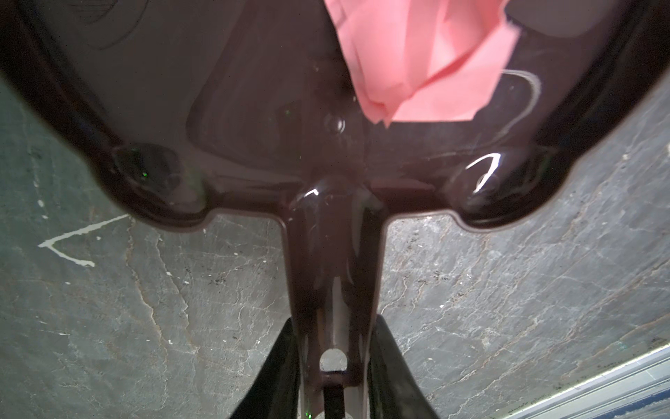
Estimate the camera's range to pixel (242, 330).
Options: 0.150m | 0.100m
0.150m
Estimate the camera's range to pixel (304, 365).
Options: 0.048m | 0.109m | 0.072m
0.072m
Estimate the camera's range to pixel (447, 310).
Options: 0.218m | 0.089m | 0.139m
0.139m
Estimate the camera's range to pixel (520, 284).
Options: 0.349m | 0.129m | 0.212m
0.129m
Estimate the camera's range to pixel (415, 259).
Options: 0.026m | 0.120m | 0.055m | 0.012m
0.120m
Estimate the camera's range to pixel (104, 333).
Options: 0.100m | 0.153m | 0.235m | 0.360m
0.153m
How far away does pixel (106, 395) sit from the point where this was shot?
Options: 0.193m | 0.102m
0.193m
